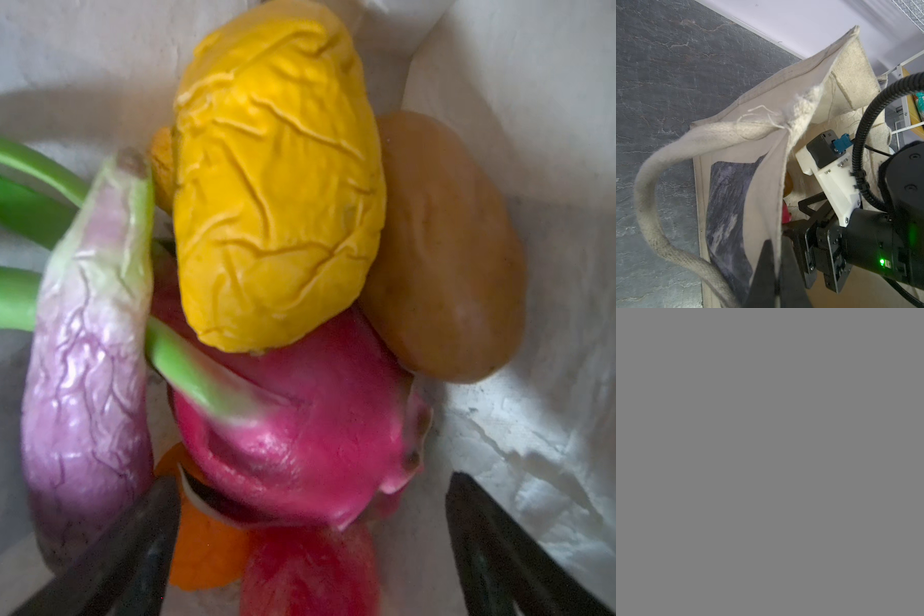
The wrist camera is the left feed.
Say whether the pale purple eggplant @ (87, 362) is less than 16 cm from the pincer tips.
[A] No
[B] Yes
B
